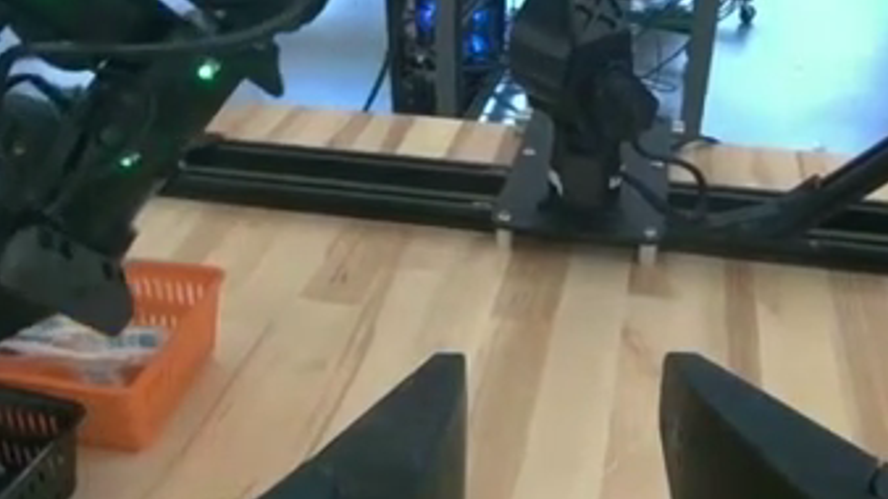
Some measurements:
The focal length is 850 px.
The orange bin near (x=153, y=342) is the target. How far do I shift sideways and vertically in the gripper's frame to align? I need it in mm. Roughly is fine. Move 210 mm left and 167 mm down.
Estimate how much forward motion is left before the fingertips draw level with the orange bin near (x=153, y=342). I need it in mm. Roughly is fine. 342 mm or so.
